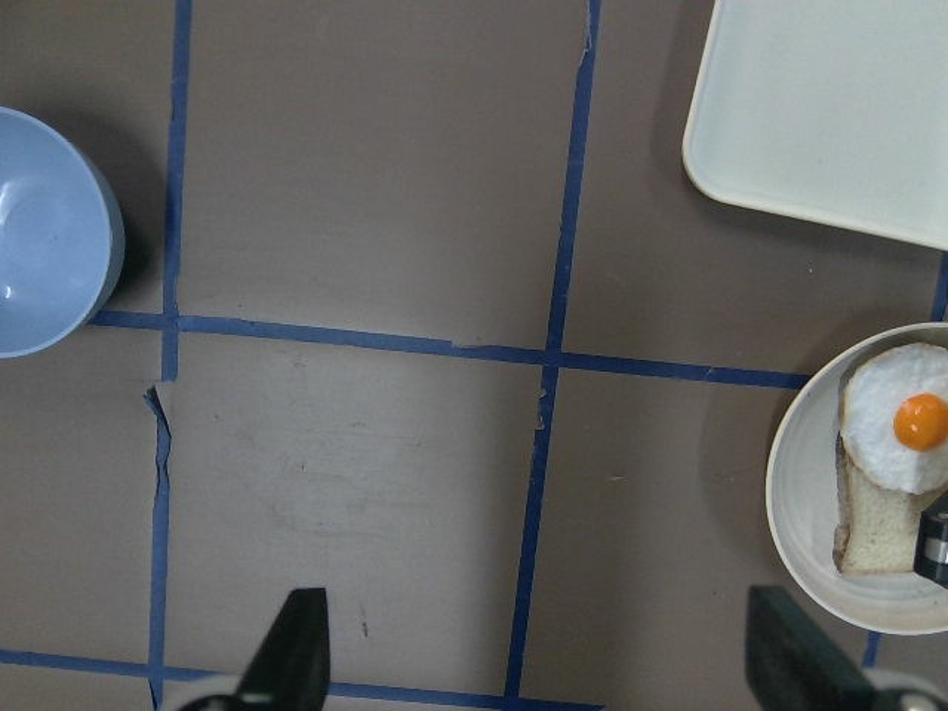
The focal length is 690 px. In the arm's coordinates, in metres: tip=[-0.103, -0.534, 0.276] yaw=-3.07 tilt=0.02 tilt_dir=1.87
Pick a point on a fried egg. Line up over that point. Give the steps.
Fried egg: at (893, 421)
Where the gripper would land: (495, 392)
Offset right in the image ~ 0.239 m
Offset up in the image ~ -0.016 m
Image right, in the arm's axes = (cos(yaw), sin(yaw)) = (cos(-3.07), sin(-3.07)) = (-0.997, -0.072)
Image up, in the arm's axes = (-sin(yaw), cos(yaw)) = (0.072, -0.997)
Move = offset right * image right + offset up * image up = 0.239 * (-0.997, -0.072) + (-0.016) * (0.072, -0.997) = (-0.239, -0.001) m
New position = tip + move = (-0.103, -0.534) + (-0.239, -0.001) = (-0.342, -0.535) m
Distance to move = sqrt((-0.239)**2 + (-0.001)**2) = 0.239 m
Already lined up (within 0.02 m)? 0.239 >= 0.02, so no
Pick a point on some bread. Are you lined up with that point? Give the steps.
Bread: at (877, 532)
Where the gripper would land: (495, 392)
Offset right in the image ~ 0.241 m
Offset up in the image ~ -0.090 m
Image right, in the arm's axes = (cos(yaw), sin(yaw)) = (cos(-3.07), sin(-3.07)) = (-0.997, -0.072)
Image up, in the arm's axes = (-sin(yaw), cos(yaw)) = (0.072, -0.997)
Move = offset right * image right + offset up * image up = 0.241 * (-0.997, -0.072) + (-0.090) * (0.072, -0.997) = (-0.247, 0.072) m
New position = tip + move = (-0.103, -0.534) + (-0.247, 0.072) = (-0.350, -0.462) m
Distance to move = sqrt((-0.247)**2 + 0.072**2) = 0.257 m
Lined up (within 0.02 m)? 0.257 >= 0.02, so no
